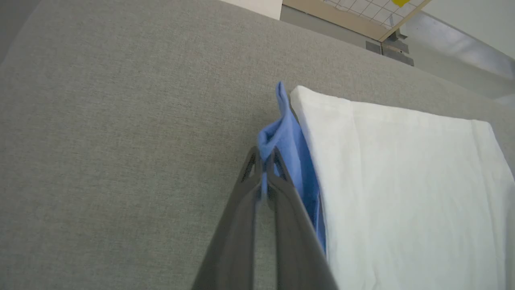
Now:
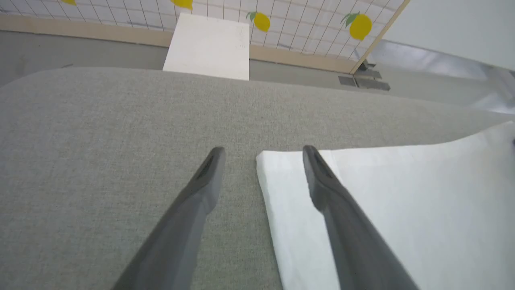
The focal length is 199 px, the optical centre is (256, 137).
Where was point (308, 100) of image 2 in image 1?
[342, 52]
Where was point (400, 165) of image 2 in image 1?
[405, 126]
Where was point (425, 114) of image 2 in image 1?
[440, 90]
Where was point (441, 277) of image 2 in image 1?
[412, 213]
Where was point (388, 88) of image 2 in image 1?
[412, 64]
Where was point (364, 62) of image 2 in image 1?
[396, 31]
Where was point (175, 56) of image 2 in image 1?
out of view
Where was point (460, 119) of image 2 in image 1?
[470, 101]
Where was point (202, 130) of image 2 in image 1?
[247, 60]
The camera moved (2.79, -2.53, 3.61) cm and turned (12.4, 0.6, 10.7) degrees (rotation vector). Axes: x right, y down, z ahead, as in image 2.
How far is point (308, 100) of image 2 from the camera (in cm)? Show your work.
Same point in image 1: (342, 52)
Lens distortion: small
With the camera's turn undone = (342, 52) rotated by (-12.4, -0.6, -10.7) degrees = (321, 86)
Parallax in y = 86 - 100 = -14 px
Pixels from centre = 86 - 137 = -51 px
Depth = (focal length * move down - pixels from centre * move ahead) / parallax = (199 * (-2.53) - (-51) * 3.61) / (-14) = (-503.47 - (-184.11)) / (-14) = -319.36 / (-14) = 22.8 cm
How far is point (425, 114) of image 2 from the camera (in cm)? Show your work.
Same point in image 1: (440, 90)
Lens distortion: too large to triangulate
Depth ~ 26.2 cm
